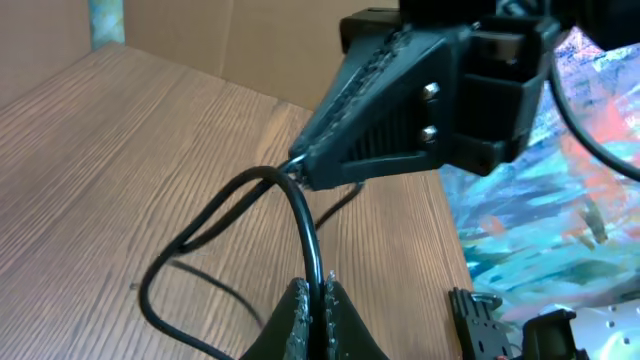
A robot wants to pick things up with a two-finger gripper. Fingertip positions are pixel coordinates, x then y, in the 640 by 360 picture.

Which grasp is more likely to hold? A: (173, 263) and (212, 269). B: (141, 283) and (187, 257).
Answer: B

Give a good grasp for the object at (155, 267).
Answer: [[141, 273], [181, 268]]

